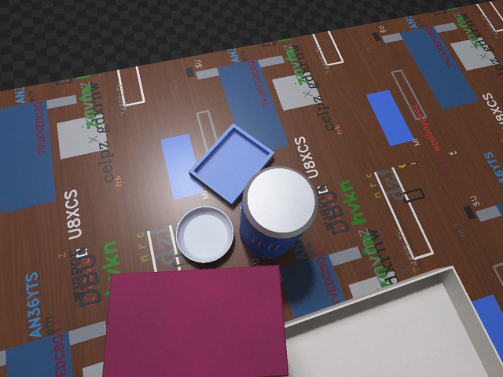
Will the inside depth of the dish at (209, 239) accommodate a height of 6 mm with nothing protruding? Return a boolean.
true

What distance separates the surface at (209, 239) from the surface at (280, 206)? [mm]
136 mm

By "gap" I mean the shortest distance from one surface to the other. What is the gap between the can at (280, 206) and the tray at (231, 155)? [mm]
19 mm

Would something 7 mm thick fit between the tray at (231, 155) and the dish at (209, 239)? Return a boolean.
true

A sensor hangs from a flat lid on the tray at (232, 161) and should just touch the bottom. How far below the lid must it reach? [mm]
9 mm

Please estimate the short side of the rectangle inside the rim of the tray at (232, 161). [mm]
59 mm

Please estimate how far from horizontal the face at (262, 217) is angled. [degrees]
0°

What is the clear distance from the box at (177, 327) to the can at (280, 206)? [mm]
32 mm

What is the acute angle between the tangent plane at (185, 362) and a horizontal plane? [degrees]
0°

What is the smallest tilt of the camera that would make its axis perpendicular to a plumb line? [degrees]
69°

